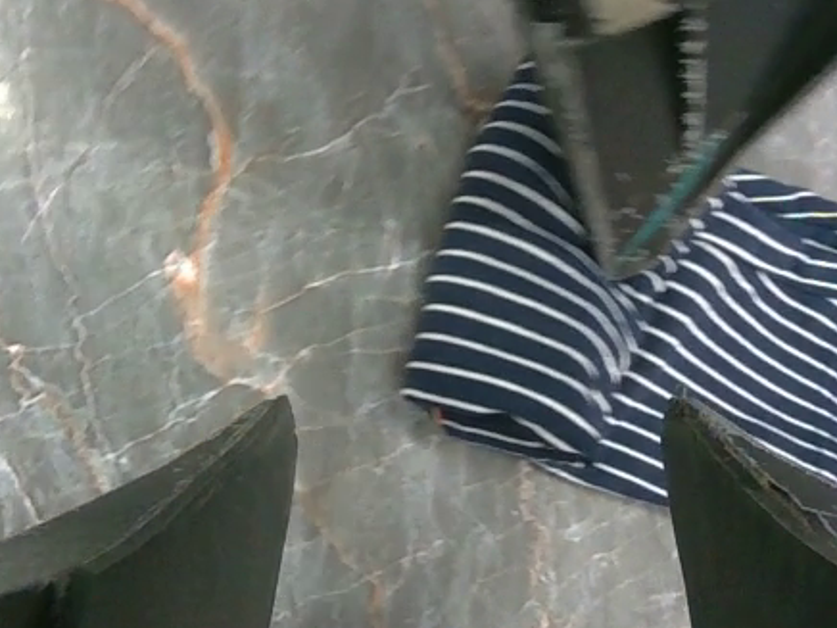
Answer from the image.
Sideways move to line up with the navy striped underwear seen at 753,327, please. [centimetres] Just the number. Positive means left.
-7.7
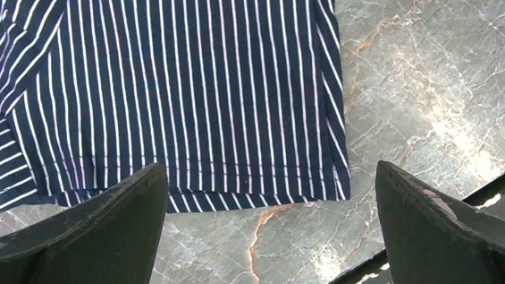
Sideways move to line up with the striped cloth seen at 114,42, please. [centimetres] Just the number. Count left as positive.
8.1
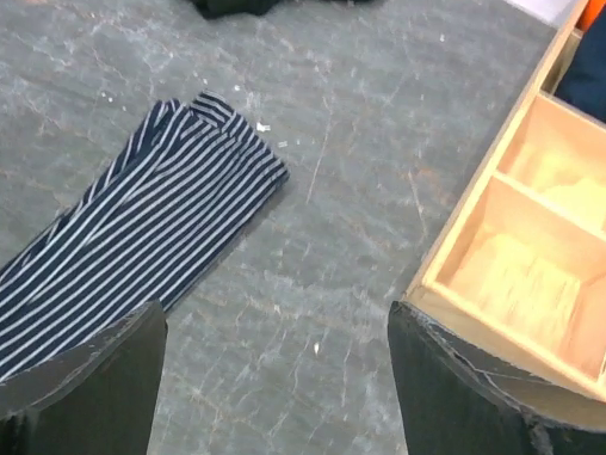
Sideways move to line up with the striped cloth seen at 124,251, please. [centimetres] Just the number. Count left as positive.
9.4
